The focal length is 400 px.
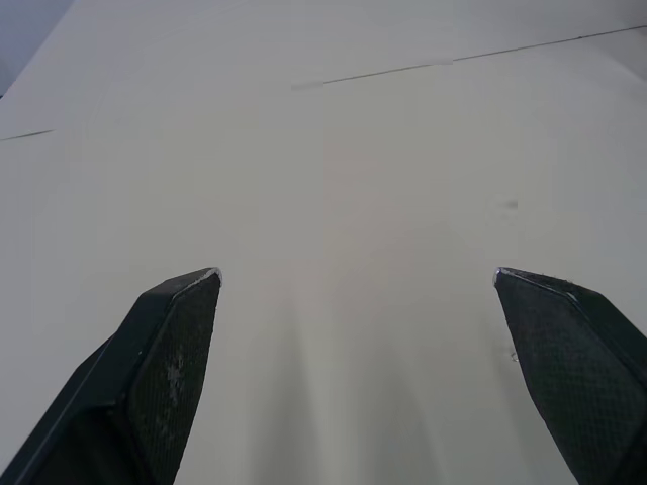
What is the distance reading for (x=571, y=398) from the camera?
0.07 meters

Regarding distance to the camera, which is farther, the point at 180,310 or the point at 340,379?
the point at 340,379

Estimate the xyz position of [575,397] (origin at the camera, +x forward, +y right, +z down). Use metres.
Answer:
(0.069, 0.043, 0.027)

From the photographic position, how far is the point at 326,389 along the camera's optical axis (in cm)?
14.7

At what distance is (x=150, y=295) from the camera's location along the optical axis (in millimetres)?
72

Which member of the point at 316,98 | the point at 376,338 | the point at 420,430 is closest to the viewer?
the point at 420,430

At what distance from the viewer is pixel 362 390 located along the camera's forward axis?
0.477ft

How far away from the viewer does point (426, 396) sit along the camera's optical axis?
13.9cm

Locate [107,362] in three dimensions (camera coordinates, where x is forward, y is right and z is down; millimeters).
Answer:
(59, -32, 18)

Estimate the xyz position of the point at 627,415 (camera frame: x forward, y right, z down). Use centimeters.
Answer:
(5.8, 4.4, 2.6)

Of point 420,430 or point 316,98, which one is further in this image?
point 316,98

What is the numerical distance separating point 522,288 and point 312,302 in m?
0.10

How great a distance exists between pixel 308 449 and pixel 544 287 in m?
0.10

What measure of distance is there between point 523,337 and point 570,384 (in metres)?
0.02

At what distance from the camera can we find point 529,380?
0.278 ft

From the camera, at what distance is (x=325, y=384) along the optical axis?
0.15m

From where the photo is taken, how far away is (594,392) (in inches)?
2.52

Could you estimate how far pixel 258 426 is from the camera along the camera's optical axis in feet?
0.46

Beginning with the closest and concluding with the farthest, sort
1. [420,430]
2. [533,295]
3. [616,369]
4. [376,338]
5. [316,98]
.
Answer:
[616,369]
[533,295]
[420,430]
[376,338]
[316,98]

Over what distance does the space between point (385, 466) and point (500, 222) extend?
118 mm

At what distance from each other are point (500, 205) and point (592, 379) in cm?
14.3

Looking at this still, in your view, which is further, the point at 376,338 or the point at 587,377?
the point at 376,338
